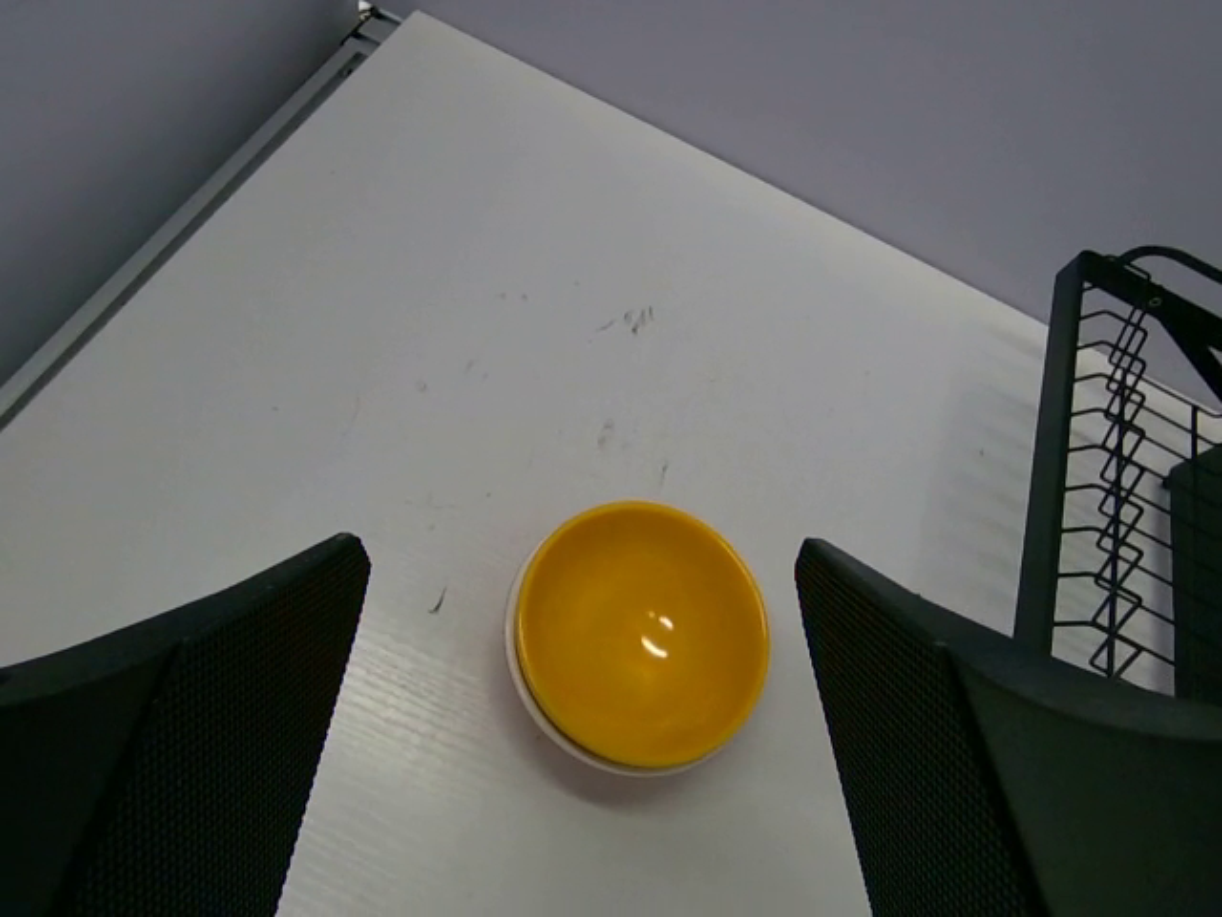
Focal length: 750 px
What would you say the width of the yellow bowl at <638, 610> is? 11.2 centimetres.
Measure how far the dish rack at <1121, 539> and the yellow bowl at <638, 610> are from each other. 33.8 centimetres.
